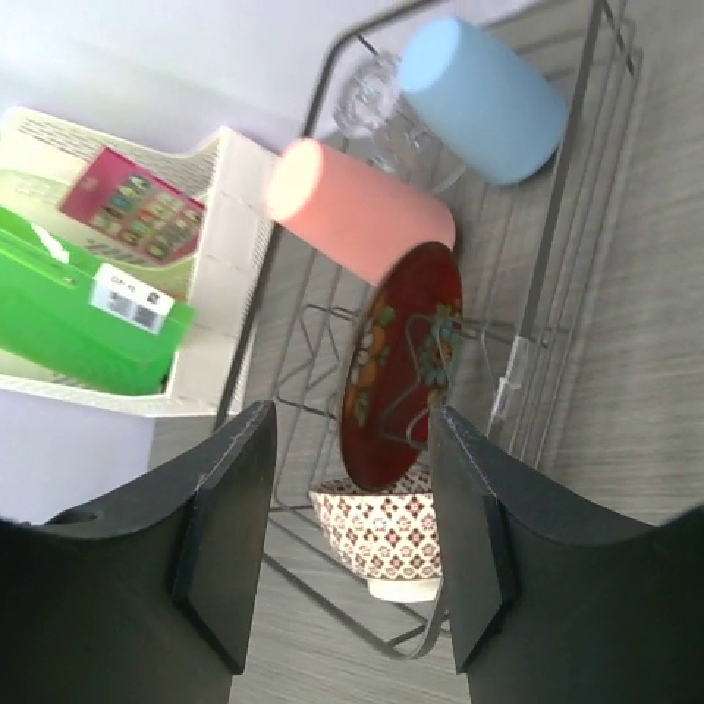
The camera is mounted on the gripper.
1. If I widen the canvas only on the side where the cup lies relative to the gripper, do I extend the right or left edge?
Right.
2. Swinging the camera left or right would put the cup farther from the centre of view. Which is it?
Left.
